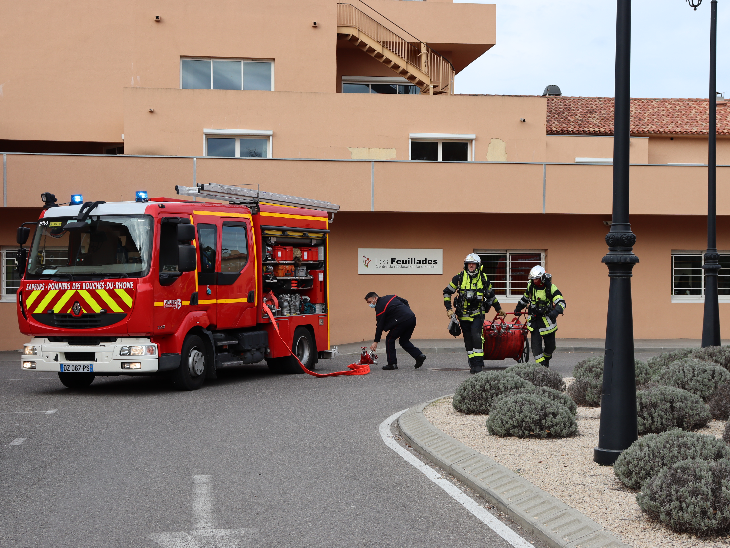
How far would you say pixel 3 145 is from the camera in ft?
85.0

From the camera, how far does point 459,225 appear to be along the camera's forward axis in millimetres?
23296

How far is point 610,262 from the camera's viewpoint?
673 centimetres

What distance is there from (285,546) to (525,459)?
2634 mm

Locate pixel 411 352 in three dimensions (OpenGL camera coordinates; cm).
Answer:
(91, -153, -1608)

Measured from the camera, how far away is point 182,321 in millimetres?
12555

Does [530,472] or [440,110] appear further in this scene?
[440,110]

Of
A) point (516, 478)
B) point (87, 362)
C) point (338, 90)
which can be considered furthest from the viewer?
point (338, 90)

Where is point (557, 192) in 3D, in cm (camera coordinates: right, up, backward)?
(519, 218, -2225)

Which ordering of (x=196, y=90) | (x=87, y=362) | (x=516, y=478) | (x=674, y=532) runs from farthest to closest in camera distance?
1. (x=196, y=90)
2. (x=87, y=362)
3. (x=516, y=478)
4. (x=674, y=532)

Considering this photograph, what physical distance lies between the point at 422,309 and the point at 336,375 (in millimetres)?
8072

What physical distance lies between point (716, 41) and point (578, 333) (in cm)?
1097

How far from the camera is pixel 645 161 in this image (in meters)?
25.9

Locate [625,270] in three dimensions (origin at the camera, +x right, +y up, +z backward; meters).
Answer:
(2.12, 0.03, -6.73)

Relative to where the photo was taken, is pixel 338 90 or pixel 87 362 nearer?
pixel 87 362

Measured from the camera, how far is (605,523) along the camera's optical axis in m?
5.18

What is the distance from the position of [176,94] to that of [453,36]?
31.5 ft

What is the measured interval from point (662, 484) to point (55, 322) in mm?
9519

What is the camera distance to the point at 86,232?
12.3m

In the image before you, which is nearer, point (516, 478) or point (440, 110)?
point (516, 478)

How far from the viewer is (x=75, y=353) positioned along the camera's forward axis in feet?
40.0

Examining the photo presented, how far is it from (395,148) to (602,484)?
18.4 metres

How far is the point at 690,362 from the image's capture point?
10.2m
